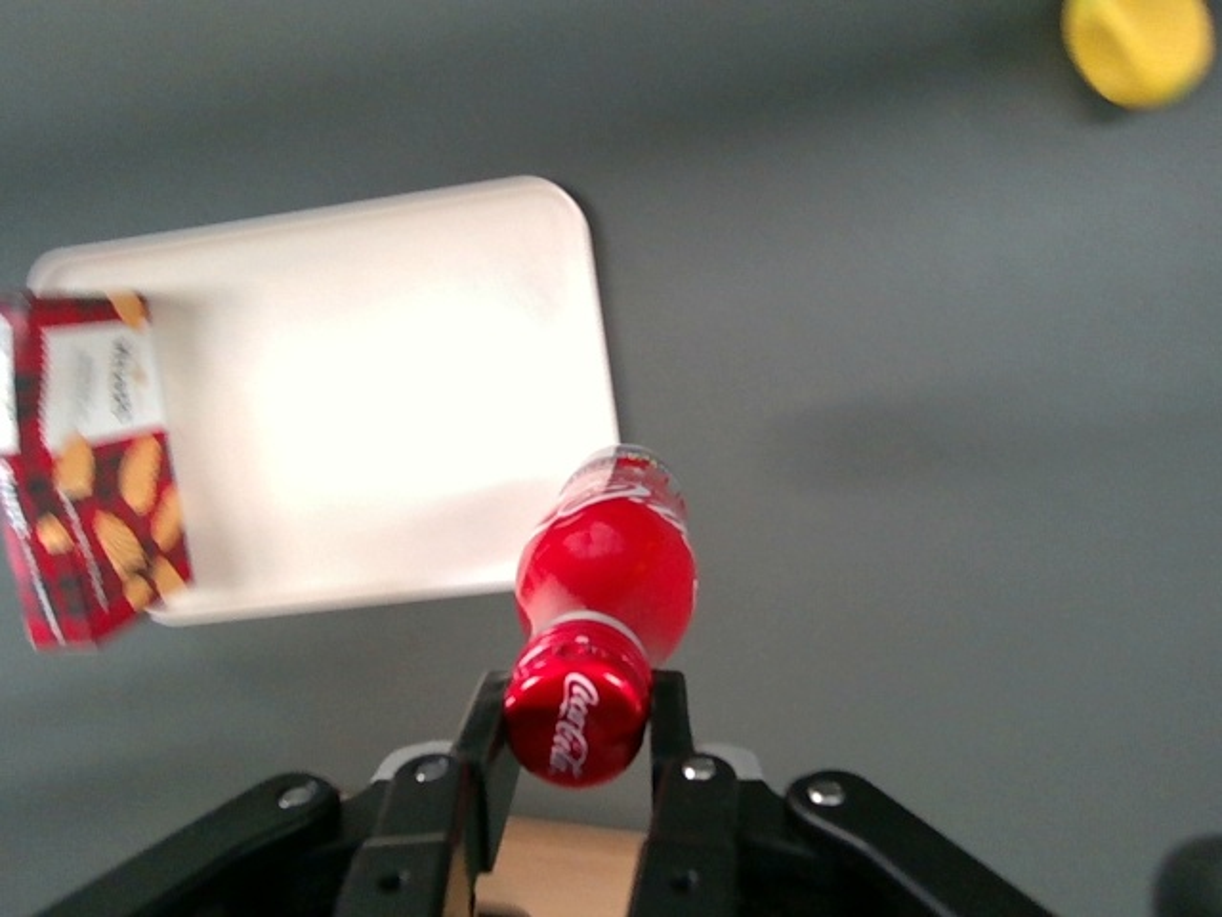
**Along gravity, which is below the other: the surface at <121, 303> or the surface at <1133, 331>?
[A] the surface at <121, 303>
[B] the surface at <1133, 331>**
B

